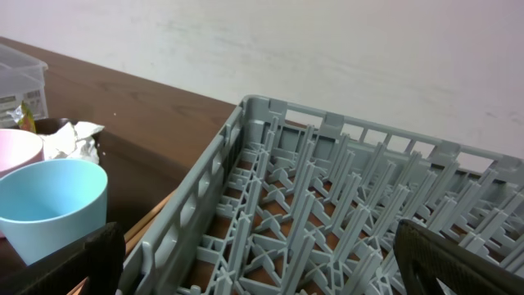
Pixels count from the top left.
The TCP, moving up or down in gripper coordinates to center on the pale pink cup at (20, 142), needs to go 1.3 inches down.
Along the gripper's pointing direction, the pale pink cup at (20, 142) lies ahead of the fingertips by 6.3 inches.
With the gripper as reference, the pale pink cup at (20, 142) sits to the left.
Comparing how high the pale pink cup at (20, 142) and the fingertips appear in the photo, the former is higher.
